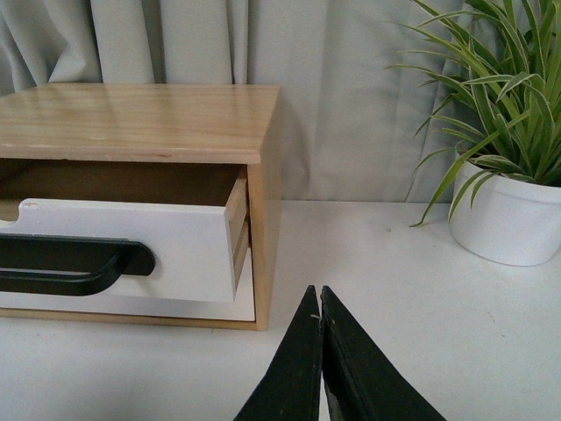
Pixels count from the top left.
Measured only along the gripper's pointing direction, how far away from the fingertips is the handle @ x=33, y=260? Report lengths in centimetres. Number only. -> 11.7
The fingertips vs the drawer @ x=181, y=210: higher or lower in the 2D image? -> Lower.
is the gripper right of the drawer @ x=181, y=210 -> Yes.
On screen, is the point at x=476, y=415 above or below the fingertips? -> Below.
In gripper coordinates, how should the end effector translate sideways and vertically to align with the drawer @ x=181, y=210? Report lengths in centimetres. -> left by 7.1, down by 3.8
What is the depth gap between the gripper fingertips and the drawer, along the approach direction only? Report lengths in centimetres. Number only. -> 11.6
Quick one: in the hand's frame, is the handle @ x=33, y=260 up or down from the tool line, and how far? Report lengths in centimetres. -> down by 8.0
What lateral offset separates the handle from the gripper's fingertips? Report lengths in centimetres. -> left by 18.2
